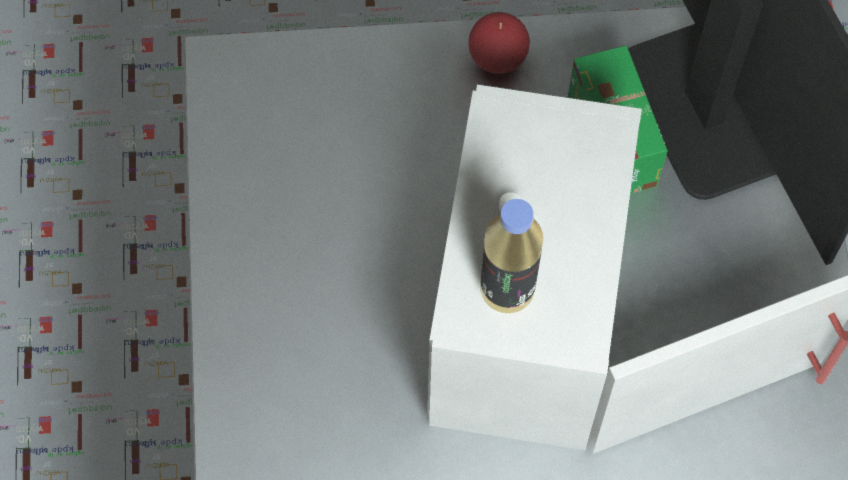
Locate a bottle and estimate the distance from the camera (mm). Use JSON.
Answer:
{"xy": [511, 258], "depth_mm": 1725}

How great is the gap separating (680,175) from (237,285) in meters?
0.536

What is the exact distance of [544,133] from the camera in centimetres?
192.7

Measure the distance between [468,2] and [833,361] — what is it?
1355mm

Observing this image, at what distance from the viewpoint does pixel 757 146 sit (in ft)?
7.173

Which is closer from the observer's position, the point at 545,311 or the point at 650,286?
the point at 545,311

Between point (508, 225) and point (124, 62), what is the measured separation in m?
1.544

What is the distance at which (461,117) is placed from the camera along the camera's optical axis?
87.01 inches

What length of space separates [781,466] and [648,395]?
22.0cm

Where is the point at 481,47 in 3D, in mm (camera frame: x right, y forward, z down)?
(68, 2185, -229)

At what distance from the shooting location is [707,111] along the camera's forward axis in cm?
216.4

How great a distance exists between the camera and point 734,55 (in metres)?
2.041

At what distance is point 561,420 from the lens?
1.963m

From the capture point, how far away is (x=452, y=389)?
6.334ft

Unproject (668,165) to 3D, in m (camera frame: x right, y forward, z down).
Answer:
(0.291, 2.186, -0.089)

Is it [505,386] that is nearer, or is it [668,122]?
[505,386]

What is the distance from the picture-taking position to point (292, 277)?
2123 mm

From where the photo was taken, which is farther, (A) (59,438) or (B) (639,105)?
(A) (59,438)
